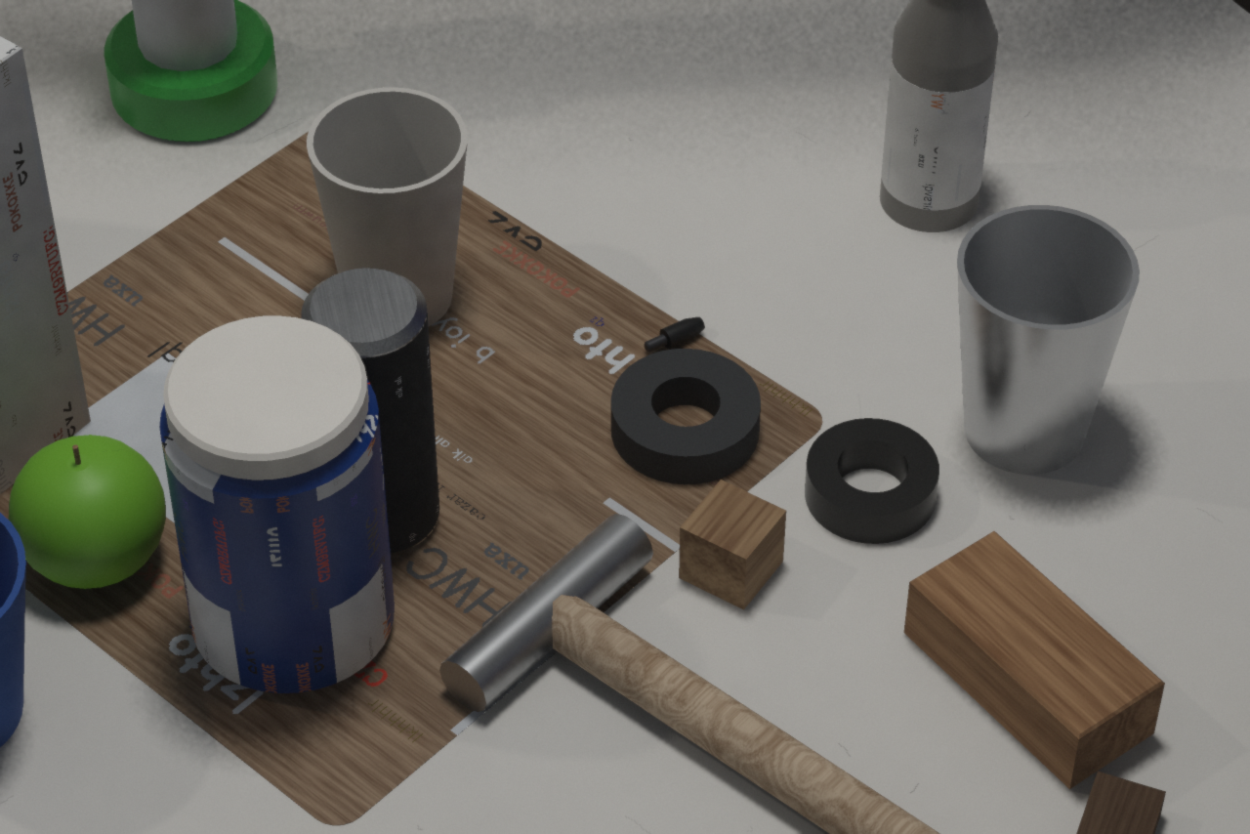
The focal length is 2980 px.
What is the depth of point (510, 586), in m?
1.323
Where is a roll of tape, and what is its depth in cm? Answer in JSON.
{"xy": [865, 507], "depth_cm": 133.1}
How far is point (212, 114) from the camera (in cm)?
151.5
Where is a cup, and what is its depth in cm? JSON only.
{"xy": [393, 157], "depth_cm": 142.5}
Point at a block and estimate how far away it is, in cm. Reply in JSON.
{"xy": [1033, 658], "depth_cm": 124.9}
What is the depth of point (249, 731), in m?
1.266
